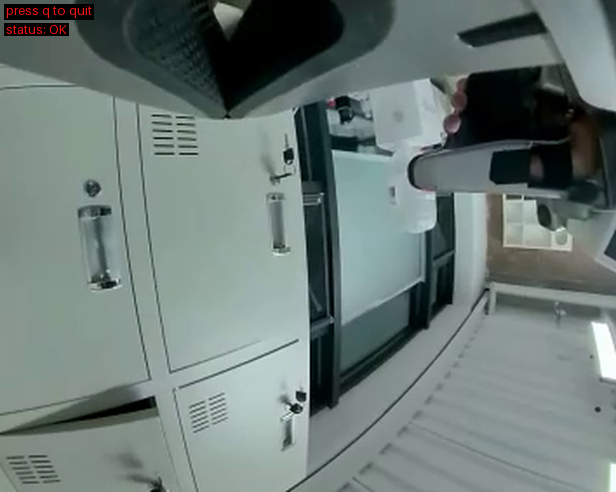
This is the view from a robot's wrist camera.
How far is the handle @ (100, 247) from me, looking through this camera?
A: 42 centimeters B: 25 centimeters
B
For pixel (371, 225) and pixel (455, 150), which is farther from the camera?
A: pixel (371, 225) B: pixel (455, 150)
A
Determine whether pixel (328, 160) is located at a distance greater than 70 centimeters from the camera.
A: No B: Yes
B
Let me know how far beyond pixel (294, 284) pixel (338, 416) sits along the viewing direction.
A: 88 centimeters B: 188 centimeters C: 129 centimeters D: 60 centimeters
C
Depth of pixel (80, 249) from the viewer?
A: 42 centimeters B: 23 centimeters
B
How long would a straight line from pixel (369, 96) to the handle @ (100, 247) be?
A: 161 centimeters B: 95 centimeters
A
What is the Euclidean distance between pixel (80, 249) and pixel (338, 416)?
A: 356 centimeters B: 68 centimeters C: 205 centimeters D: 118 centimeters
C
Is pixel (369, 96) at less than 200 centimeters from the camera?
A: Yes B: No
A
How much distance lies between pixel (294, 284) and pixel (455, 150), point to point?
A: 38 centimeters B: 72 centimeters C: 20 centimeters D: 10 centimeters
A
